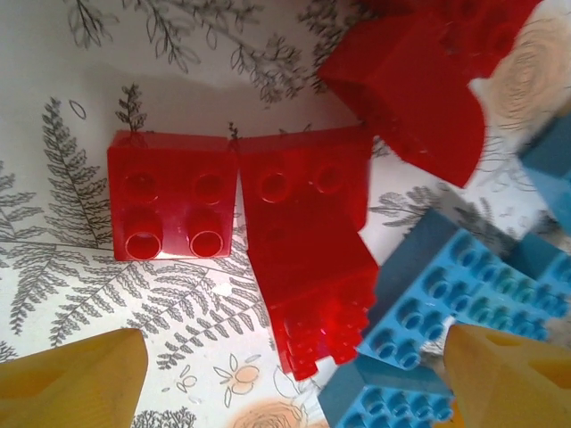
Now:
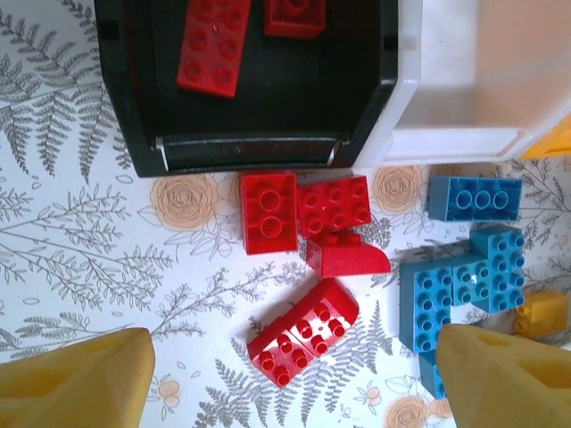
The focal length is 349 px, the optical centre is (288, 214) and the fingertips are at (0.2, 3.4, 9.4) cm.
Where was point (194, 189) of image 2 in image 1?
out of view
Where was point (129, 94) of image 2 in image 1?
out of view
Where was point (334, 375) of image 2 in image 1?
[209, 314]
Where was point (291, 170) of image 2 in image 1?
out of view
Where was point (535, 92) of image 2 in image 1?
out of view
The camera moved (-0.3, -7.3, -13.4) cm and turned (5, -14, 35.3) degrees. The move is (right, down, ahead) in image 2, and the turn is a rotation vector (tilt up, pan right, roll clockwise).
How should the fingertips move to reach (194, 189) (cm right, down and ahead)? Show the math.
In image 1: out of view, so can't triangulate
Estimated depth ≈ 21.6 cm
Right of the camera = (x - centre x) * depth / focal length = (194 - 288) * 21.6 / 349 = -5.8 cm
Down from the camera = (y - centre y) * depth / focal length = (189 - 214) * 21.6 / 349 = -1.5 cm
From the fingertips = (right, down, depth) - fingertips = (-5.8, -1.5, 21.6) - (0.2, 3.4, 9.4) = (-6.0, -4.9, 12.2) cm
Between the fingers? no
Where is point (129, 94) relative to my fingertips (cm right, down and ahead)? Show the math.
In image 1: out of view, so can't triangulate
Estimated depth ≈ 13.7 cm
Right of the camera = (x - centre x) * depth / focal length = (129 - 288) * 13.7 / 349 = -6.2 cm
Down from the camera = (y - centre y) * depth / focal length = (94 - 214) * 13.7 / 349 = -4.7 cm
From the fingertips = (right, down, depth) - fingertips = (-6.2, -4.7, 13.7) - (0.2, 3.4, 9.4) = (-6.4, -8.1, 4.3) cm
Between the fingers? no
